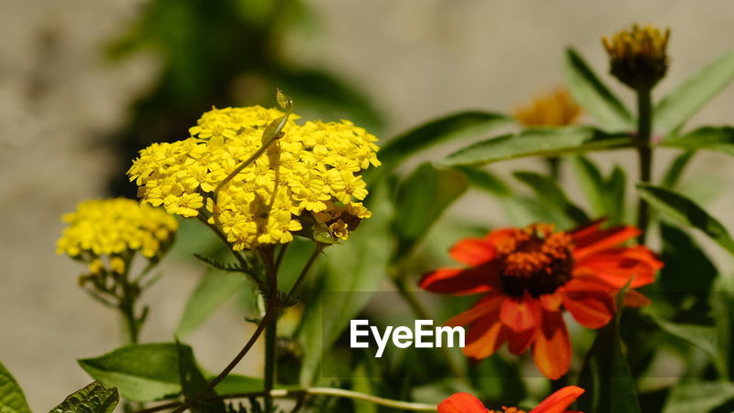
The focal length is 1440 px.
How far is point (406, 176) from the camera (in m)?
0.377
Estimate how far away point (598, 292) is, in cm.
32.9
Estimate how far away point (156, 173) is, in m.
0.292
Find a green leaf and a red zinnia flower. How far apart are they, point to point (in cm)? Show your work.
Green leaf: pixel (539, 144), depth ≈ 35.3 cm
Red zinnia flower: pixel (542, 287), depth ≈ 33.3 cm
Offset in the image plane ≈ 3.6 cm
Depth offset = 35.3 - 33.3 = 2.0 cm
Distance = √(offset in the image plane² + depth offset²) = √(3.6² + 2.0²) = 4.1 cm
